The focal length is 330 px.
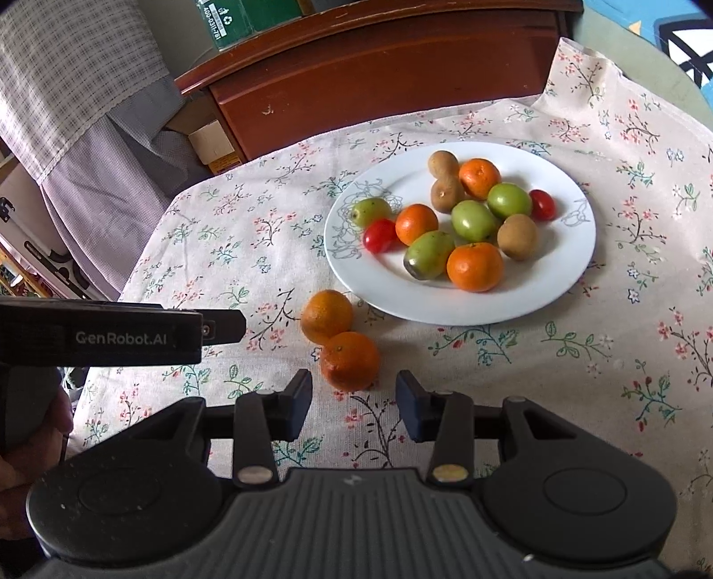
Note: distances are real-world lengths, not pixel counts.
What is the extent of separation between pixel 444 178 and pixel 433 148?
0.262 feet

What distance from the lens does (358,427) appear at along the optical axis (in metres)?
0.168

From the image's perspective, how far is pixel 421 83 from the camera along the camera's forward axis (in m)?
0.322

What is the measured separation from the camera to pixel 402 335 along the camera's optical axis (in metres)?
0.194

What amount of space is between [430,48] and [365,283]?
0.947ft

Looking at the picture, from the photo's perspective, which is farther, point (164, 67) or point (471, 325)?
point (164, 67)

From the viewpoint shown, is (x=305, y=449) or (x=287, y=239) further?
(x=287, y=239)

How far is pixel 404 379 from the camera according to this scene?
122 mm

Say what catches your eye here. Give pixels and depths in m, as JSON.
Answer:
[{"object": "white plate", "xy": [512, 303], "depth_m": 0.171}]

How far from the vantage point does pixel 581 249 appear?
0.174 m

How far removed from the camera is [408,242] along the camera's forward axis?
219 mm

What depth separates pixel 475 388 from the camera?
0.530 ft

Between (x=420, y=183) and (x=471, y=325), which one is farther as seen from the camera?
(x=420, y=183)

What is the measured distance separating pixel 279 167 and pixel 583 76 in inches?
14.78

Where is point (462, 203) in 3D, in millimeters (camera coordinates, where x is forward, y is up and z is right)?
(210, 65, 74)

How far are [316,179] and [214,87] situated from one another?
19.2 cm

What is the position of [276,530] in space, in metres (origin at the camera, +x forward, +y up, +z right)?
(0.042, -0.037, -0.012)

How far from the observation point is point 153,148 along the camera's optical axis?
46.6 cm
